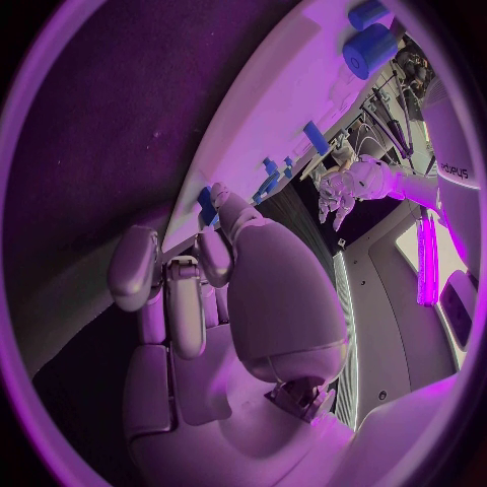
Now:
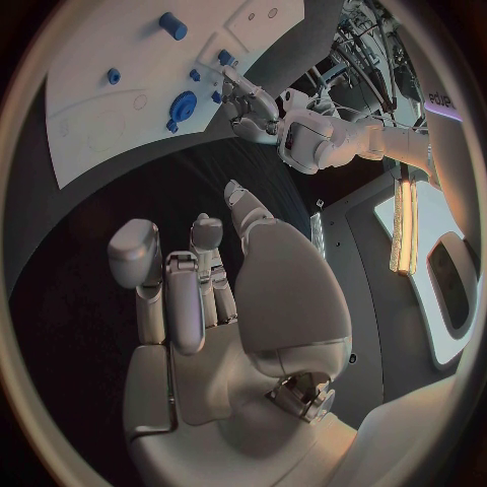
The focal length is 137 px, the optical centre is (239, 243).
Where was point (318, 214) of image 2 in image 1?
[340, 253]
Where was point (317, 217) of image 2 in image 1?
[339, 256]
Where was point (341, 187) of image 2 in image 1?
[361, 224]
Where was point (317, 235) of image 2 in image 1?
[341, 275]
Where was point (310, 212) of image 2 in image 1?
[333, 252]
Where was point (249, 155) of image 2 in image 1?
[277, 203]
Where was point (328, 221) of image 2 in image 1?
[351, 260]
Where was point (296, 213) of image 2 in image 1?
[320, 255]
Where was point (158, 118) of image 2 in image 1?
[251, 191]
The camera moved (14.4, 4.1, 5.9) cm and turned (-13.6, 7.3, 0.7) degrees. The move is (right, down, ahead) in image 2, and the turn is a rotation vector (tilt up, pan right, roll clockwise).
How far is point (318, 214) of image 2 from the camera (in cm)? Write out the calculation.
In image 1: (340, 253)
Lens distortion: too large to triangulate
Depth by eye: about 257.8 cm
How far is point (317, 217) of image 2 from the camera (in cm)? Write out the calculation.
In image 1: (339, 256)
Lens distortion: too large to triangulate
Depth by eye: about 254.6 cm
